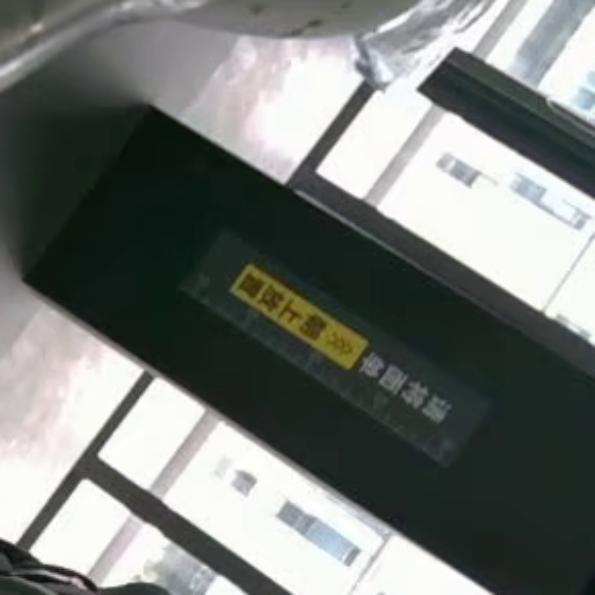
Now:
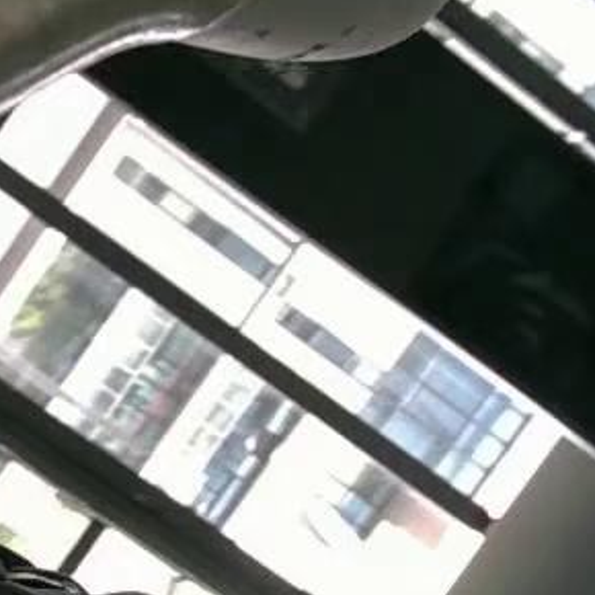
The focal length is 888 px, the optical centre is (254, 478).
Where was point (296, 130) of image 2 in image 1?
[438, 461]
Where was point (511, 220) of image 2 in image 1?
out of view
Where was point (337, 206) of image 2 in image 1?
[484, 539]
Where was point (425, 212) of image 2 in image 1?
[581, 544]
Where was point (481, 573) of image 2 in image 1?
out of view
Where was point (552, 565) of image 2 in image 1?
out of view
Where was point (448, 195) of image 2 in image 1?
out of view
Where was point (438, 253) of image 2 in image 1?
out of view
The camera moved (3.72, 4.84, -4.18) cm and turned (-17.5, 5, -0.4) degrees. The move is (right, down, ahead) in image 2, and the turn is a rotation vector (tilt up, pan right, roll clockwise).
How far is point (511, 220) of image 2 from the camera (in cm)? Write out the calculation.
Match in image 1: out of view, so can't triangulate
Depth by eye ≈ 55.3 cm
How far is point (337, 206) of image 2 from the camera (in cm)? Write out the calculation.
Match in image 1: (484, 539)
Lens distortion: small
Without the rotation = (484, 539) rotated by (17.5, -5, 0.4) degrees = (408, 266)
Parallax in x = 408 - 337 = 71 px
Pixels from centre = 408 - 254 = 154 px
Depth = (focal length * move right - pixels from centre * move ahead) / parallax = (888 * 3.72 - 154 * (-4.18)) / 71 = (3303.36 - (-643.72)) / 71 = 3947.08 / 71 = 55.6 cm
